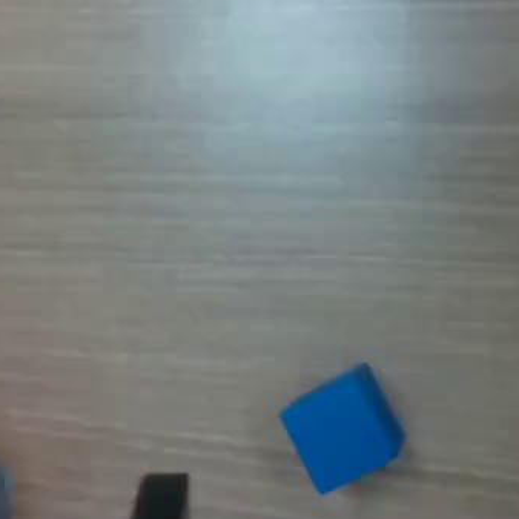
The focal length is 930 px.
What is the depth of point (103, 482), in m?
0.31
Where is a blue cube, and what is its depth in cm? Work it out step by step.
Pixel: (343, 426)
Opposite edges: (299, 453), (389, 406)
Apparent size = sqrt((389 - 299)^2 + (453 - 406)^2) = 102 px
Actual size: about 3.0 cm
Depth = focal length * actual size / apparent size = 930 * 3.0 / 102 = 27.4 cm
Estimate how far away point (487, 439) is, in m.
0.28
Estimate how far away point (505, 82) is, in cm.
28.0
